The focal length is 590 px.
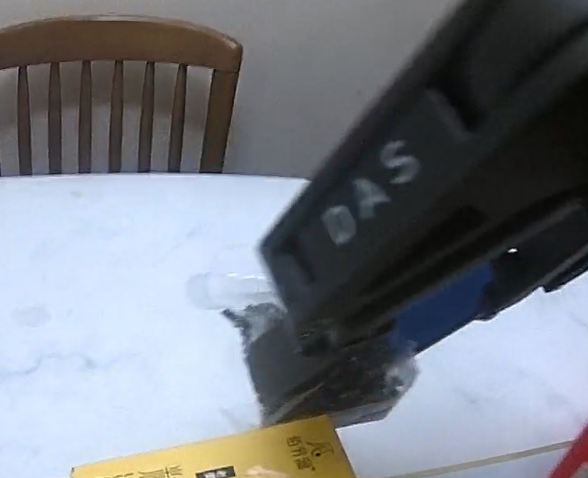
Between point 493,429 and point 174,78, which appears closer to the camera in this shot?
point 493,429

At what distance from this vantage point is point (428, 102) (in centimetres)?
10.0

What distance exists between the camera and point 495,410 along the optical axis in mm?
348

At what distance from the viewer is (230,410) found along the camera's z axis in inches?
12.00

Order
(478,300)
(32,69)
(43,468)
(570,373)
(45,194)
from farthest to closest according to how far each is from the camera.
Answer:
(32,69) → (45,194) → (570,373) → (43,468) → (478,300)

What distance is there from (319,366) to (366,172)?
0.213ft

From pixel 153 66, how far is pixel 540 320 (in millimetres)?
802

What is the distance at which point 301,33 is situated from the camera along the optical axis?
117.4cm

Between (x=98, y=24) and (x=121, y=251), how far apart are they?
0.67 meters

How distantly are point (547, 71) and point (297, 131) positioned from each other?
122.6 cm

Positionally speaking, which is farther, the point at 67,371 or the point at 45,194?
the point at 45,194

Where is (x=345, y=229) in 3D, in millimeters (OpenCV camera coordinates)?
(10, -2, 118)

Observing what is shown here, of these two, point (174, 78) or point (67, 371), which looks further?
point (174, 78)

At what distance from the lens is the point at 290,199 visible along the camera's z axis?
1.734ft

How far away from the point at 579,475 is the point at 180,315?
0.821ft

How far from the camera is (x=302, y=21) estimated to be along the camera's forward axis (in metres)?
1.16

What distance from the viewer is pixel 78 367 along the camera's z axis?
0.31 m

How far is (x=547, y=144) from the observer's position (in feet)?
0.30

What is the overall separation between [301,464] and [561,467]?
18.4 cm

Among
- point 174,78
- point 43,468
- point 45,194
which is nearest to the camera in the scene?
point 43,468

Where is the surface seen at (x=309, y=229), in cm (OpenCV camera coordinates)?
(0.3, -0.2, 13.0)

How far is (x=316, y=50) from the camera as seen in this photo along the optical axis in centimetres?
120.1

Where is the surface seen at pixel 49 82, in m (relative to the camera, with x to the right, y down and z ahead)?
(-0.417, -0.292, 0.962)
